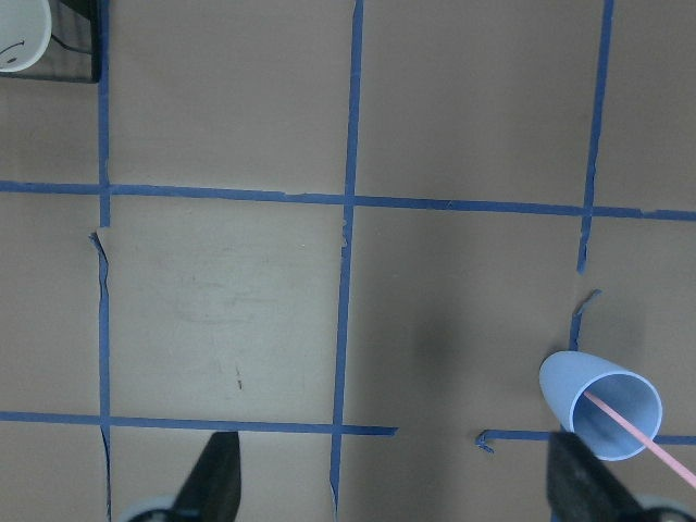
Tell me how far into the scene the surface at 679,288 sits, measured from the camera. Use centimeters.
52.1 cm
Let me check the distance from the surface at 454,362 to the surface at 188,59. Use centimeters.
40.2 cm
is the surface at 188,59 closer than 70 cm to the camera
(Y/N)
Y
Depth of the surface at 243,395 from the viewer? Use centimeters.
52.4 cm
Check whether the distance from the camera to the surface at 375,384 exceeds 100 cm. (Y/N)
N
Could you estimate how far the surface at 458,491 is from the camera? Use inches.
21.3 in
